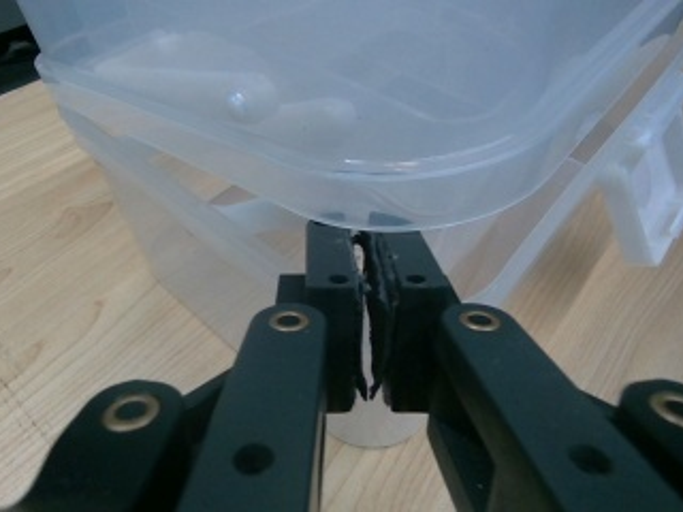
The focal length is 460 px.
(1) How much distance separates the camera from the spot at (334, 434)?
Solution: Maybe 19.2 cm.
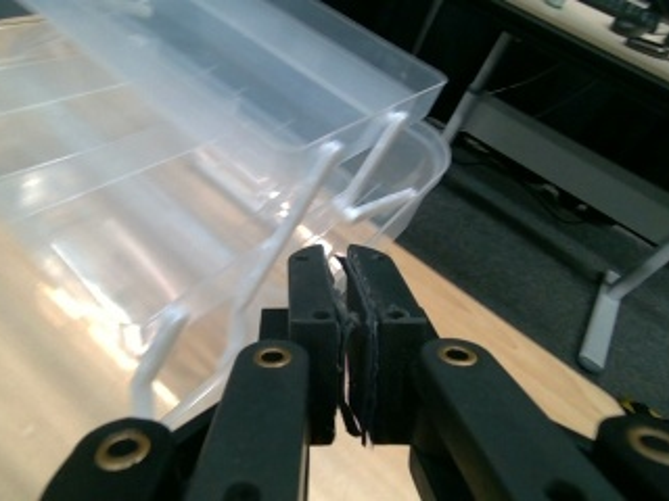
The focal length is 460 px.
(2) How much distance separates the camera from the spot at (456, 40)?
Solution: Maybe 183.9 cm.
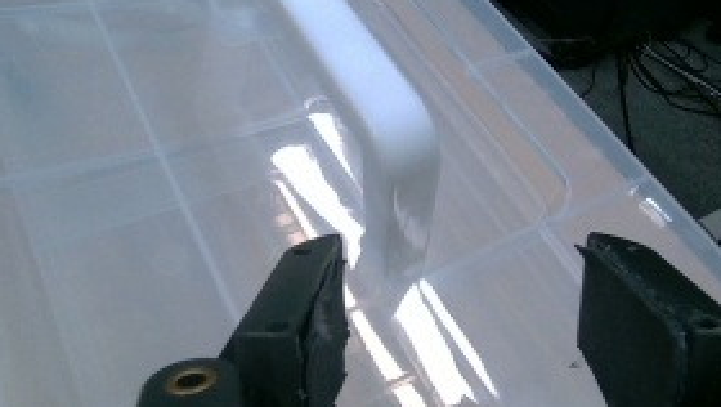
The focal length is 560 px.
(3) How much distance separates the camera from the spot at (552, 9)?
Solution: Maybe 155.7 cm.
